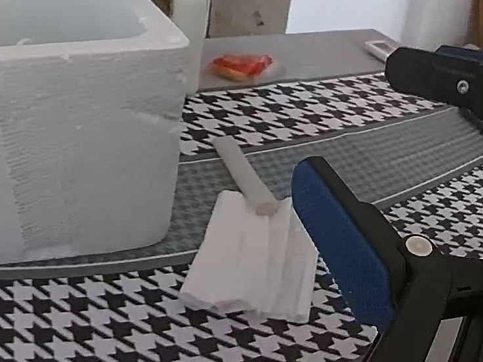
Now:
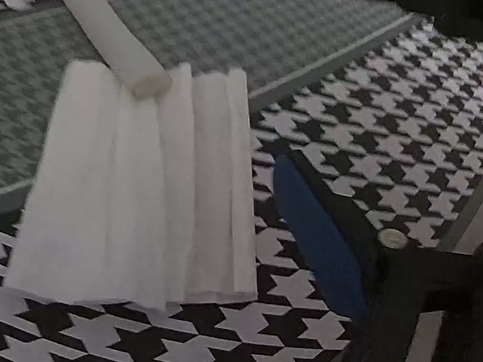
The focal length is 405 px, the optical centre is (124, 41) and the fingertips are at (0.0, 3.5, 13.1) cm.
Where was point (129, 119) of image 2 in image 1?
[253, 224]
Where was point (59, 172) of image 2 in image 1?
[213, 246]
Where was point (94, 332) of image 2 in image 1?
[219, 326]
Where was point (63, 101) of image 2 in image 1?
[217, 211]
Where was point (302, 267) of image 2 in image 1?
[337, 311]
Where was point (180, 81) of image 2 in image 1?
[284, 207]
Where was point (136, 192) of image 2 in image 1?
[252, 261]
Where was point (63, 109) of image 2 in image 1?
[217, 215]
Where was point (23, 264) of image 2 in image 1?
[188, 290]
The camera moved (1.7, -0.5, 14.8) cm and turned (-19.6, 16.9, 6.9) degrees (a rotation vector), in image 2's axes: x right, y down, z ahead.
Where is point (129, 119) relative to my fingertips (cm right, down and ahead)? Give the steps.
Match in image 1: (253, 224)
Lens distortion: too large to triangulate
Estimated depth ~ 17.5 cm
Right of the camera = (x - centre x) * depth / focal length = (129 - 124) * 17.5 / 405 = 0.2 cm
Down from the camera = (y - centre y) * depth / focal length = (119 - 41) * 17.5 / 405 = 3.4 cm
Offset = (right, down, depth) - fingertips = (0.2, 3.4, 17.5) - (0.0, 3.5, 13.1) = (0.2, -0.1, 4.4) cm
Between the fingers? no
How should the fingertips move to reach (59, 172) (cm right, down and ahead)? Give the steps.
Match in image 1: (213, 246)
Lens distortion: too large to triangulate
Estimated depth ~ 15.1 cm
Right of the camera ~ -2.5 cm
Down from the camera ~ 5.1 cm
Offset = (right, down, depth) - fingertips = (-2.5, 5.1, 15.1) - (0.0, 3.5, 13.1) = (-2.5, 1.6, 2.0) cm
Between the fingers? no
